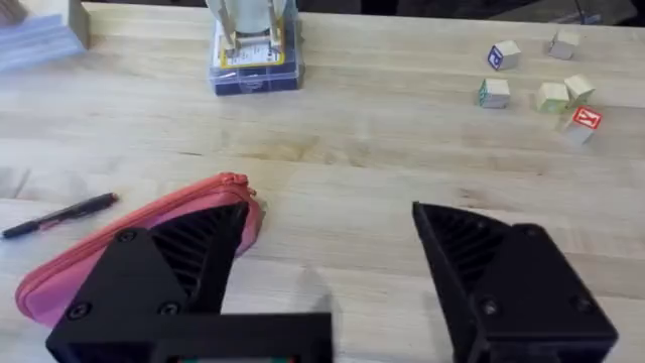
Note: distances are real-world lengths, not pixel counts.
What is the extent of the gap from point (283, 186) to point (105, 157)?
25.3cm

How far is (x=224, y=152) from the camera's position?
1.652 feet

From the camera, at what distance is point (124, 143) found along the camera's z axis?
516 mm

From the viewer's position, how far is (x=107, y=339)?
0.10 metres

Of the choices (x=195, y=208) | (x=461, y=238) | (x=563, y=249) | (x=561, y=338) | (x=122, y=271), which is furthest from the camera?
(x=563, y=249)

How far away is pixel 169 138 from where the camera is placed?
51.9cm

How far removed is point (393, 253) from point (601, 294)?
0.22 metres

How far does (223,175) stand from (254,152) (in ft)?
0.37

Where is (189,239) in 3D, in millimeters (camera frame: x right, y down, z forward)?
(-54, 25, 146)

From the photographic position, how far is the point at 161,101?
0.56m

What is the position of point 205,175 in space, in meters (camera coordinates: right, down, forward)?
(-0.160, 0.000, 0.485)

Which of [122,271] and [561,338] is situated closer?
[561,338]

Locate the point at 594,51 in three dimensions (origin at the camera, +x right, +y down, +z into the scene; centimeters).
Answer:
(42.2, -19.6, 58.1)

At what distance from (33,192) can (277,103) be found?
34.2cm

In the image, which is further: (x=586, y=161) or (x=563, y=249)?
(x=586, y=161)

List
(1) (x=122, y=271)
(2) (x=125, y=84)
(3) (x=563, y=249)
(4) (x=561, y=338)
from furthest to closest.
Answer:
(2) (x=125, y=84), (3) (x=563, y=249), (1) (x=122, y=271), (4) (x=561, y=338)

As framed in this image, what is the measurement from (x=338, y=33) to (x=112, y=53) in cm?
37.9

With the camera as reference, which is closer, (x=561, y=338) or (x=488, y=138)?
(x=561, y=338)

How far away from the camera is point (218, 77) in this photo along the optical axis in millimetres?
530

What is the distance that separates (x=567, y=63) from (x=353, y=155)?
37.8 cm

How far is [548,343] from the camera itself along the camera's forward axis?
9.7cm

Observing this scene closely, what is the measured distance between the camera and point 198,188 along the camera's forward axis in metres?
0.38

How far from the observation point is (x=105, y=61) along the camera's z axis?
0.61m
